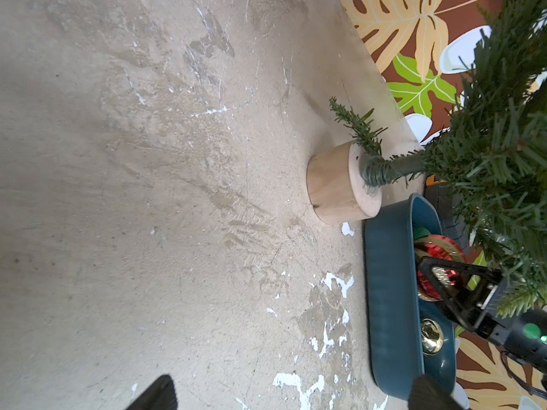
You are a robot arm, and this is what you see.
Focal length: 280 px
my fingertips and the blue tray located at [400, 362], less than 50 centimetres apart?
Answer:
yes
How far should I advance the hand so its fingertips are level with the tan pot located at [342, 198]? Roughly is fine. Write numbers in words.
Answer:
nineteen centimetres
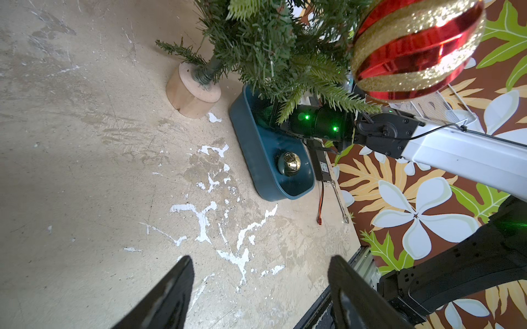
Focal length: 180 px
my fingertips and the blue tray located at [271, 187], less than 40 centimetres apart?
Answer:
yes
How far should I advance the hand so its fingertips are level with the striped ball? Roughly is fine. Write numbers in words.
Answer:
seven centimetres
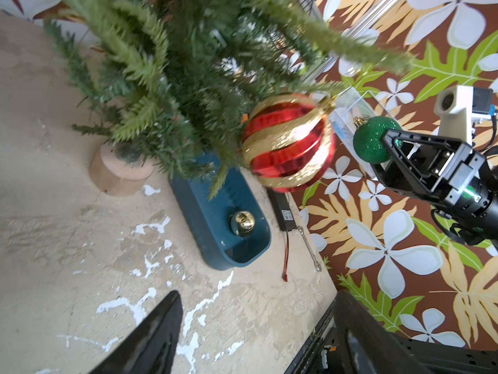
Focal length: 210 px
my fingertips and the blue tray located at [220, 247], less than 33 centimetres apart?
Answer:
yes
How far should I advance the hand so its fingertips are level with the green glitter ball? Roughly is fine. Write numbers in words.
Answer:
nineteen centimetres
